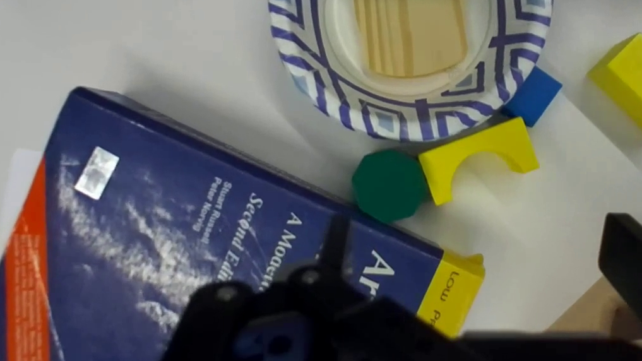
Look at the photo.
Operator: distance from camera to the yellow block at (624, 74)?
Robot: The yellow block at (624, 74) sits about 249 mm away.
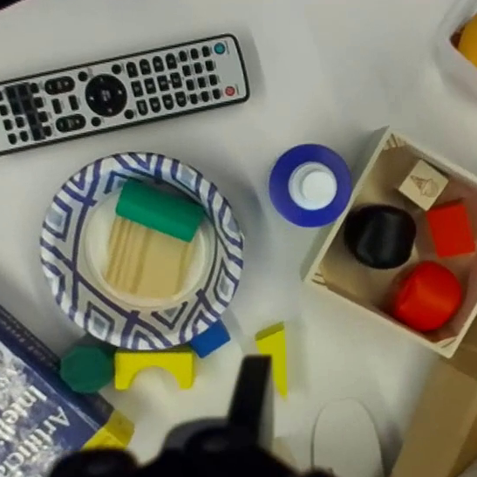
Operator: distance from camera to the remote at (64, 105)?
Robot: The remote at (64, 105) sits about 480 mm away.
